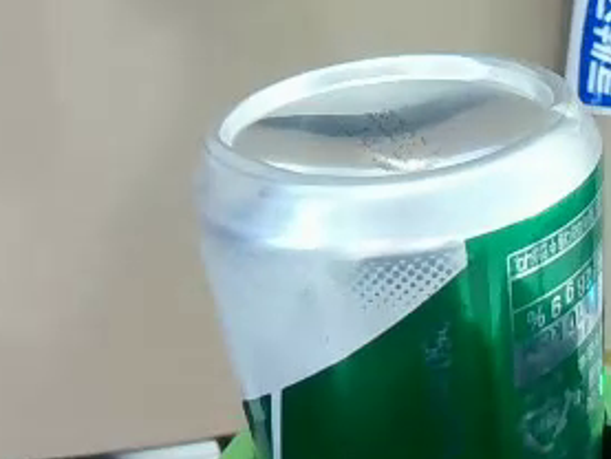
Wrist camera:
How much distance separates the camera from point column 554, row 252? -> ~93 millimetres.
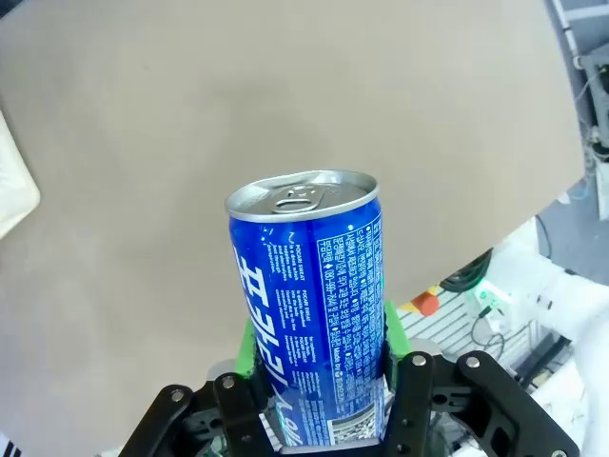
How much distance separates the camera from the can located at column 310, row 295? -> ~104 millimetres.
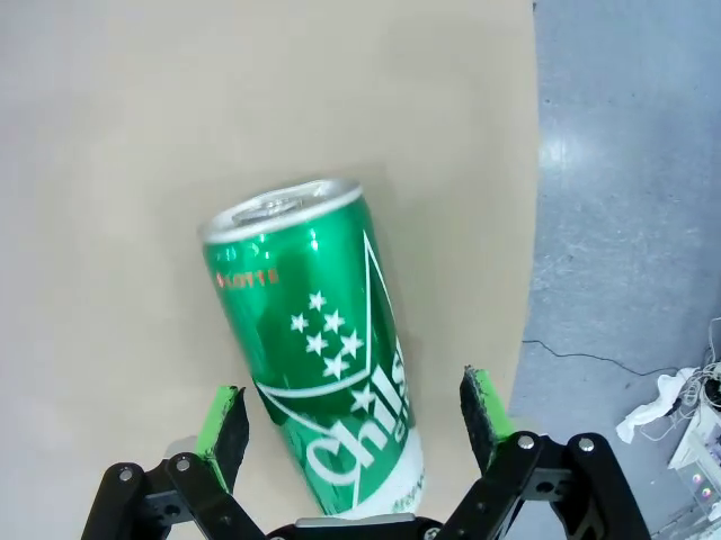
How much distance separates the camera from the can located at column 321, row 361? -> ~113 millimetres.
